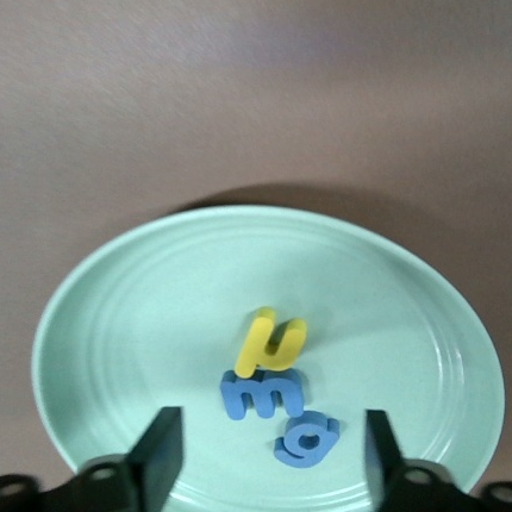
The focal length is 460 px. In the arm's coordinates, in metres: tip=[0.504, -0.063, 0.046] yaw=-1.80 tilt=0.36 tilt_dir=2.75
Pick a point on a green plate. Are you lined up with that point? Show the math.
Green plate: at (120, 324)
Going straight down, the gripper lands at: (284, 370)
Offset right in the picture ≈ -0.073 m
Offset up in the picture ≈ 0.019 m
Picture right, in the arm's axes = (cos(yaw), sin(yaw)) = (cos(-1.80), sin(-1.80)) = (-0.227, -0.974)
Picture up, in the arm's axes = (-sin(yaw), cos(yaw)) = (0.974, -0.227)
Move = offset right * picture right + offset up * picture up = -0.073 * (-0.227, -0.974) + 0.019 * (0.974, -0.227) = (0.035, 0.067) m
Target = tip + move = (0.504, -0.063) + (0.035, 0.067) = (0.539, 0.004) m
Length of the move = sqrt(0.035^2 + 0.067^2) = 0.076 m
Lined up (within 0.02 m)? 0.076 >= 0.02, so no
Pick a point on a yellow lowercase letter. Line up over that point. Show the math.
Yellow lowercase letter: at (269, 342)
Going straight down, the gripper lands at: (284, 370)
Offset right in the picture ≈ -0.007 m
Offset up in the picture ≈ 0.010 m
Picture right, in the arm's axes = (cos(yaw), sin(yaw)) = (cos(-1.80), sin(-1.80)) = (-0.227, -0.974)
Picture up, in the arm's axes = (-sin(yaw), cos(yaw)) = (0.974, -0.227)
Move = offset right * picture right + offset up * picture up = -0.007 * (-0.227, -0.974) + 0.010 * (0.974, -0.227) = (0.011, 0.005) m
Target = tip + move = (0.504, -0.063) + (0.011, 0.005) = (0.515, -0.058) m
Length of the move = sqrt(0.011^2 + 0.005^2) = 0.012 m
Lined up before moving (within 0.02 m)? 0.012 < 0.02, so yes
